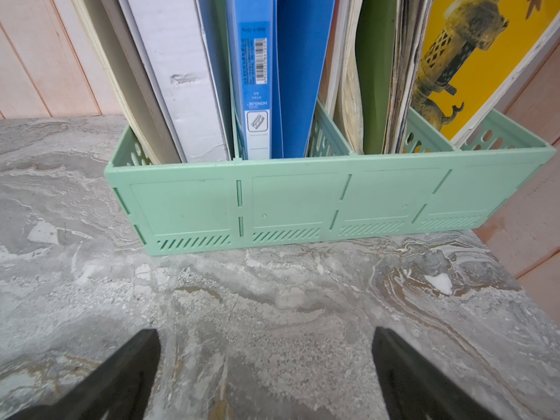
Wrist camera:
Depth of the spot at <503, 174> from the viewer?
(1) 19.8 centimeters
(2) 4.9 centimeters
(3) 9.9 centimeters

1

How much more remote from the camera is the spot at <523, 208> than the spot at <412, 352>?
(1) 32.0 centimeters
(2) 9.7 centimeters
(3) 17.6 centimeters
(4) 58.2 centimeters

3

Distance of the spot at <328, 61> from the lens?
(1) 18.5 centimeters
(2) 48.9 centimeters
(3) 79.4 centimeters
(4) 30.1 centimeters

1

